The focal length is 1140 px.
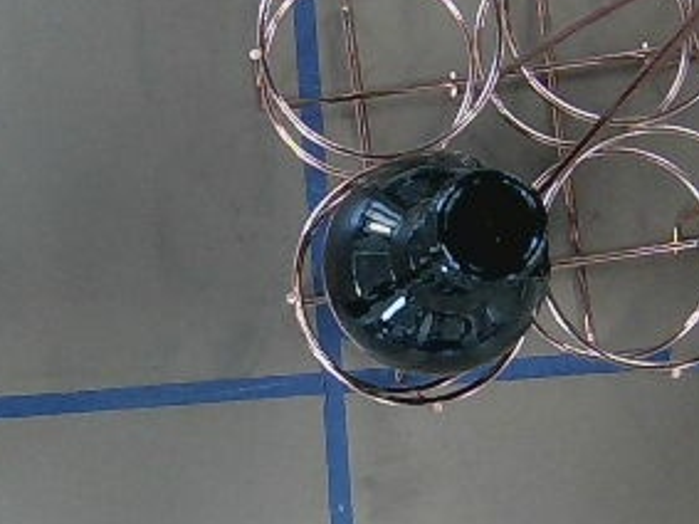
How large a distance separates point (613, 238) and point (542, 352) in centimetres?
6.1

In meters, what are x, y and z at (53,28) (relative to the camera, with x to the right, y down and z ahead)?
(-0.134, -0.105, 0.516)

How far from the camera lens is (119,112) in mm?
516

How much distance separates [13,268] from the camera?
51.2 centimetres

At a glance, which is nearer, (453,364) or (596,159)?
(453,364)

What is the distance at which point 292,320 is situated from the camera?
0.517m

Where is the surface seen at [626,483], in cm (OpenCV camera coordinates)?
(12.6, 10.1, 51.9)

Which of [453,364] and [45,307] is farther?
[45,307]

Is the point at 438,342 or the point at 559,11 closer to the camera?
the point at 438,342

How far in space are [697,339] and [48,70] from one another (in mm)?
318

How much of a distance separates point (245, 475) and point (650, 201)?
0.222 metres

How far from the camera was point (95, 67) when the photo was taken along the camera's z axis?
1.695 feet

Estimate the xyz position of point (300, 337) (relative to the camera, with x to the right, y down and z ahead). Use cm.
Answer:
(-2.2, 3.4, 51.7)

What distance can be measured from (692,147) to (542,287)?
19.8cm

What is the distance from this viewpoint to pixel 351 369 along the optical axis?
0.516 metres

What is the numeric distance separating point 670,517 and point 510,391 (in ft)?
0.306

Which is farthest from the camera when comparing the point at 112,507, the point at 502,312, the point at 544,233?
the point at 112,507

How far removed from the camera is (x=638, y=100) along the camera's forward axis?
526mm

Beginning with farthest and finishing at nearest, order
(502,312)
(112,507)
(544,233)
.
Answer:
1. (112,507)
2. (502,312)
3. (544,233)

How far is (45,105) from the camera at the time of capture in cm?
51.5

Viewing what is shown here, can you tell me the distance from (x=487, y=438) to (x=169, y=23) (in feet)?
0.777

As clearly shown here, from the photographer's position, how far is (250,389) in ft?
1.688

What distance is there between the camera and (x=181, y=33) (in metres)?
0.519
